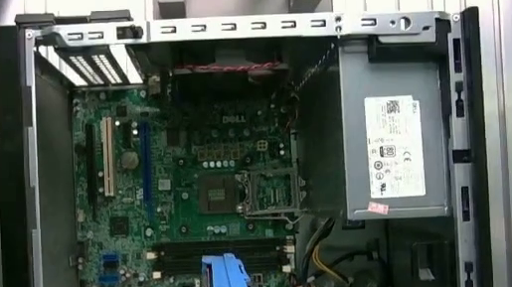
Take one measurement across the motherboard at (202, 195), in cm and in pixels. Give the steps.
Physical size: about 24.5 cm
Opposite edges: (76, 199), (299, 192)
Apparent size = sqrt((299 - 76)^2 + (199 - 192)^2) = 223 px
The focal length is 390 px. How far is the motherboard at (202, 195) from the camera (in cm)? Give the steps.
Depth = focal length * physical size / apparent size = 390 * 24.5 / 223 = 42.8 cm
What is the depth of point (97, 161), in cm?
43.6
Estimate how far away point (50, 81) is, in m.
0.388
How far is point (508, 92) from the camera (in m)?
0.464
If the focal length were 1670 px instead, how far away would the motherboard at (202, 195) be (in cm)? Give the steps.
Depth = focal length * physical size / apparent size = 1670 * 24.5 / 223 = 183.5 cm
